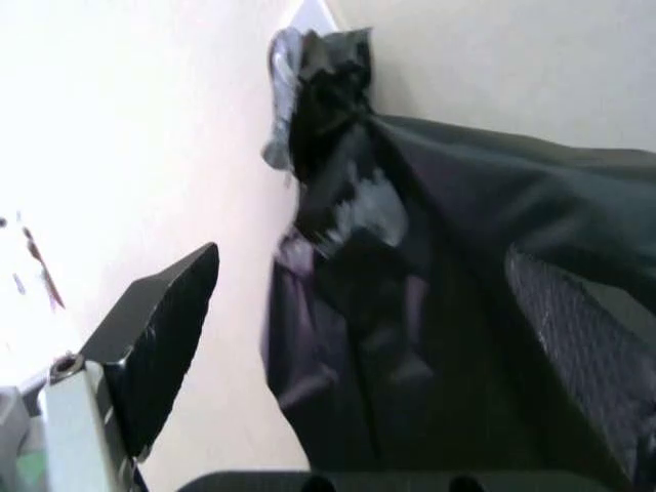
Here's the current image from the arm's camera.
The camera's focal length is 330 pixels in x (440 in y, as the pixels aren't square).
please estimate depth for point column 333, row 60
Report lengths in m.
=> Around 0.176m.
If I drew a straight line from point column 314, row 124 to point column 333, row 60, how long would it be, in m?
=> Around 0.027m.
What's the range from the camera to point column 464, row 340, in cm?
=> Around 18.7cm.
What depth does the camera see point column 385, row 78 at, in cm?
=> Around 20.7cm.
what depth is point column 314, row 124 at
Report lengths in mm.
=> Around 180mm.
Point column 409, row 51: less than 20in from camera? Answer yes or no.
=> Yes.
